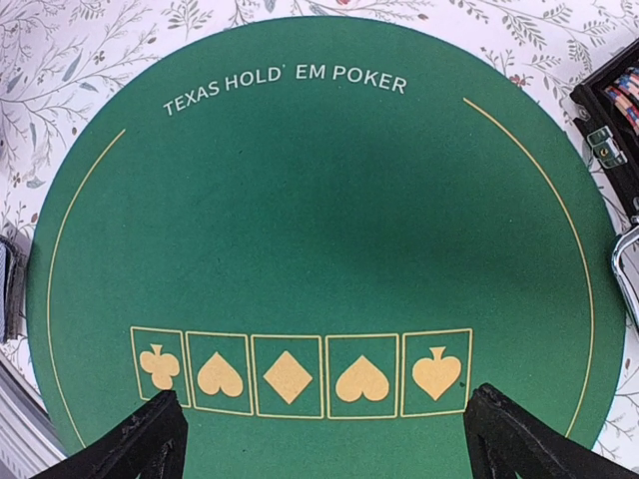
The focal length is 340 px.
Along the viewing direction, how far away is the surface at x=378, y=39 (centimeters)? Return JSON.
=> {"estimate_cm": 19.8}
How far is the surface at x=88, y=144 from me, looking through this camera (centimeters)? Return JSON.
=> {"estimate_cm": 21.8}
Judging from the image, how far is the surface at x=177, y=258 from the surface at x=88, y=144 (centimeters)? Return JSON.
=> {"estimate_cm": 12.7}
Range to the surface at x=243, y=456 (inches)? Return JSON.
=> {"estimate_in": 7.7}
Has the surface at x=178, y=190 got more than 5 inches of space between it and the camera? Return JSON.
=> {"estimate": true}
